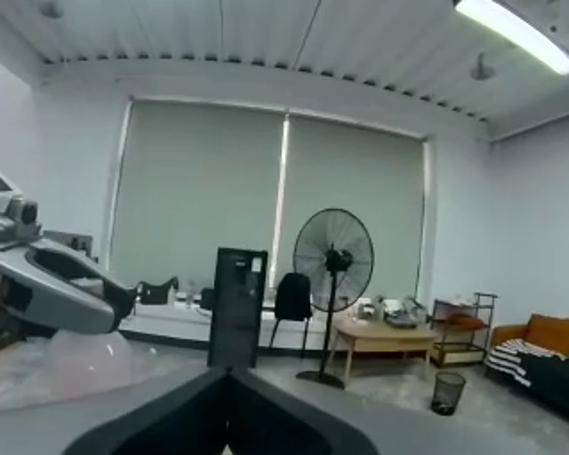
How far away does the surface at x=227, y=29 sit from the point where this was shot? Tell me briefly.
2.01 m, roughly.

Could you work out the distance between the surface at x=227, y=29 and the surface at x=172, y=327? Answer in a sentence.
It's about 2.80 m.

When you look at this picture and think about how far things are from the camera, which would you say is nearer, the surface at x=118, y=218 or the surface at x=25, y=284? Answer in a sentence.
The surface at x=25, y=284 is the nearer one.

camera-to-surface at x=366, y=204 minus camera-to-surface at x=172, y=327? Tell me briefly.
Something like 0.64 m.

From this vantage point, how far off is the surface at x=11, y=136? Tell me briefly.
Looks like 1.96 m.

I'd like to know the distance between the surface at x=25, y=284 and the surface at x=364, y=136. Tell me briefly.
Just about 3.30 m.

